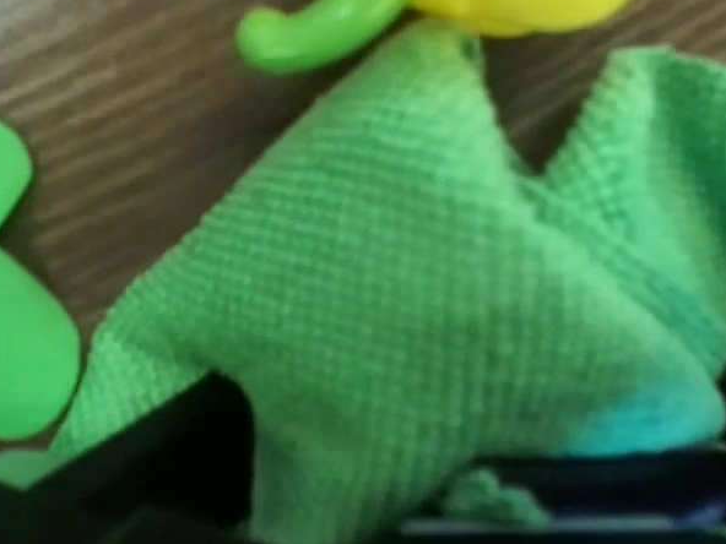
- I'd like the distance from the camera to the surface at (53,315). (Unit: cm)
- Maybe 13.4 cm.
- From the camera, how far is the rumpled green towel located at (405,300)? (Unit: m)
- Approximately 0.119 m.
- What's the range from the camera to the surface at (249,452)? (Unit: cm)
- I'd estimate 13.1 cm.
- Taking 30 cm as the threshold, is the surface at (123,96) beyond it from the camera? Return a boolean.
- False
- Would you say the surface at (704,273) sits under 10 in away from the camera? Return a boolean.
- True
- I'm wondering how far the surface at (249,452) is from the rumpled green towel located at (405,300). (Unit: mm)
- Looks like 34 mm.
